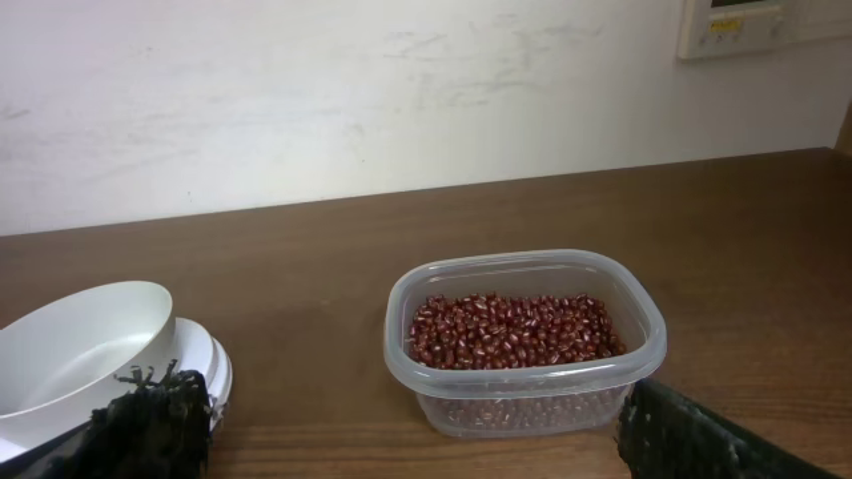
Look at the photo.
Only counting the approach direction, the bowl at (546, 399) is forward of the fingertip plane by 10.9 centimetres.
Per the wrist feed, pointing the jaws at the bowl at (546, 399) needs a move down.
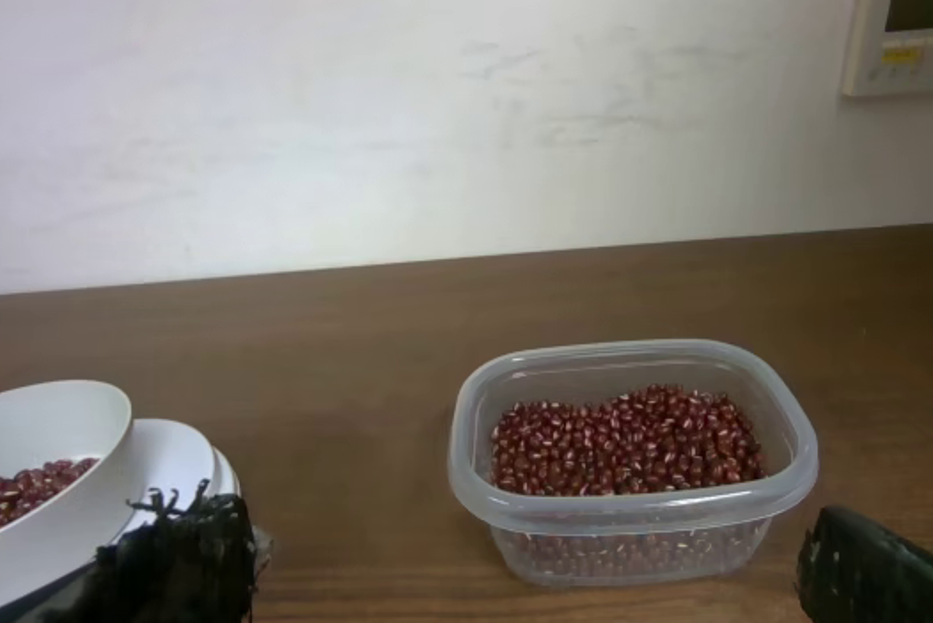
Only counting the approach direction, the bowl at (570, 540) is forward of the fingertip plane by 11.0 centimetres.
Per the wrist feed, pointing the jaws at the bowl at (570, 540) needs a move down.
